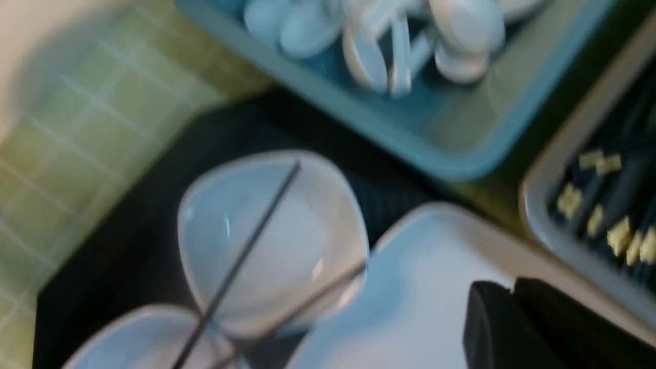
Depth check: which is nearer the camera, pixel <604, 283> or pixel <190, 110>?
pixel <604, 283>

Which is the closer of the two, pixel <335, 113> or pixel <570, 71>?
pixel <335, 113>

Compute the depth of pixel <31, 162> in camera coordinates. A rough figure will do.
approximately 346 millimeters

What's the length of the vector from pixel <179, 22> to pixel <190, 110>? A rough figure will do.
approximately 69 millimeters

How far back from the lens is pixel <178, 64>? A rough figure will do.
approximately 354 millimeters

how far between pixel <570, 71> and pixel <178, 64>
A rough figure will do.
approximately 298 millimeters

